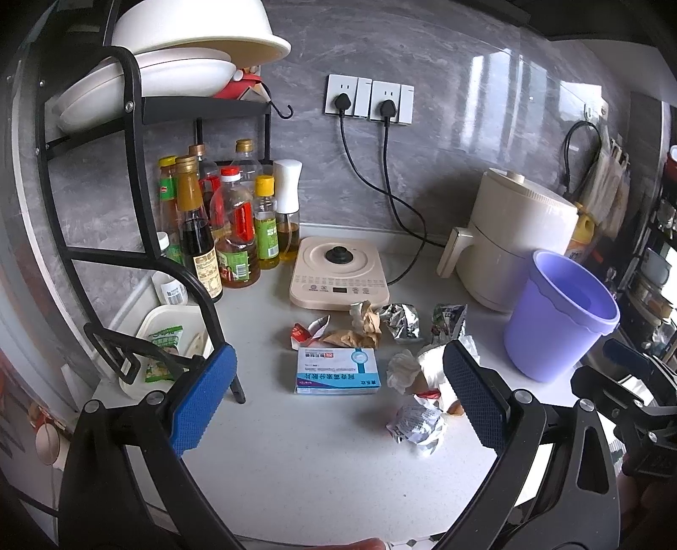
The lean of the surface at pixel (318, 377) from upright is 88 deg.
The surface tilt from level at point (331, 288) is 1 deg.
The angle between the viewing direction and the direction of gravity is 55 deg.
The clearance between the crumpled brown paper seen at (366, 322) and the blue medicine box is 2.4 cm.
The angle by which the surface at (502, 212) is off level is 89 deg.
